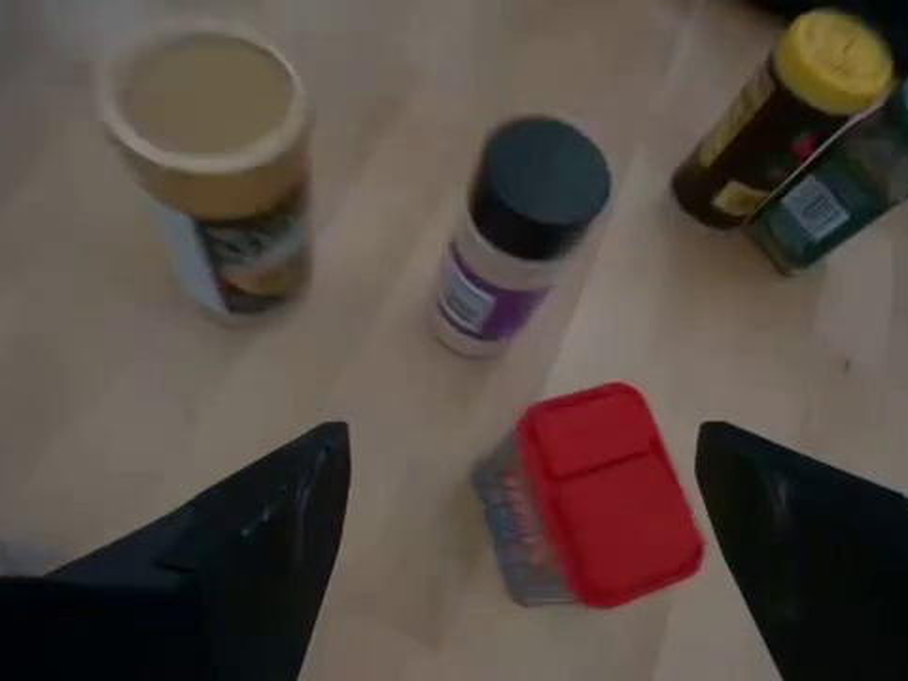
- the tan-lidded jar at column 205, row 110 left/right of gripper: left
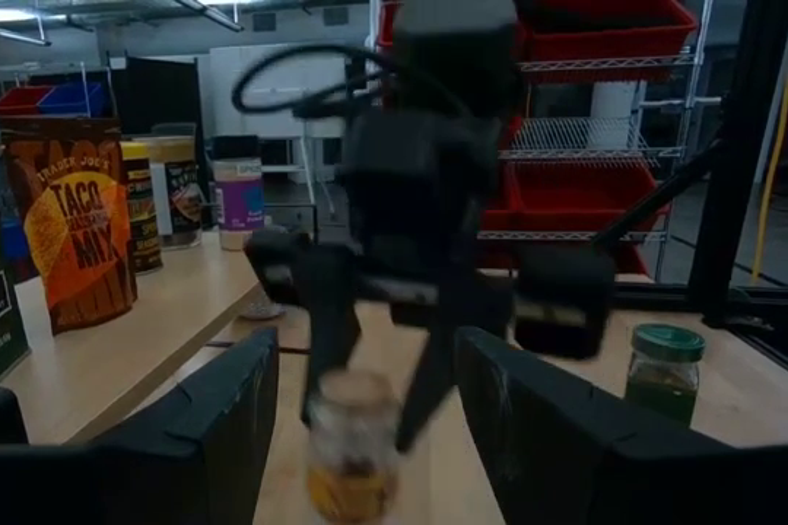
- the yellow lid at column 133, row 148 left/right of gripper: left
